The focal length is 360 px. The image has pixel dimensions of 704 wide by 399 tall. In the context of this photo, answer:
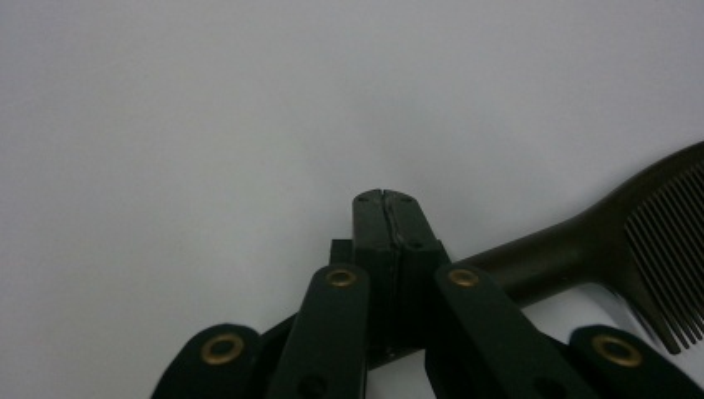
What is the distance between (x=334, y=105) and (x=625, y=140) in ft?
0.36

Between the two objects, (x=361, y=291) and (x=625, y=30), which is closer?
(x=361, y=291)

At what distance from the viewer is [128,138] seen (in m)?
0.14

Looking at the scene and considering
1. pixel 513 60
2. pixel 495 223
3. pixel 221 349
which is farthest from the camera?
pixel 513 60

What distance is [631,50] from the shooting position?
0.15 m

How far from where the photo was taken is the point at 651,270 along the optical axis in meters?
0.09

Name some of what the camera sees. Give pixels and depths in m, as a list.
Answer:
- black comb [581, 241]: 0.093 m

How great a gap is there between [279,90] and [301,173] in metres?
0.04

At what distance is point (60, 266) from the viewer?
0.387ft

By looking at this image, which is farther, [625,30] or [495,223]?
[625,30]

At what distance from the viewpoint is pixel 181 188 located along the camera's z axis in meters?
0.13

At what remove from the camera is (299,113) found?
0.459 feet

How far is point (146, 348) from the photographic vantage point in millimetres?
109

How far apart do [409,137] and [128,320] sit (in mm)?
112

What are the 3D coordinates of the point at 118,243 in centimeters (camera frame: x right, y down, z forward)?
(-7.8, 1.5, 12.1)

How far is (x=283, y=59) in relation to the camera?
150mm

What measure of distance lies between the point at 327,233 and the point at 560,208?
0.08m

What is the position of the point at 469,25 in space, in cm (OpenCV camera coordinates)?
(5.1, -7.5, 15.6)
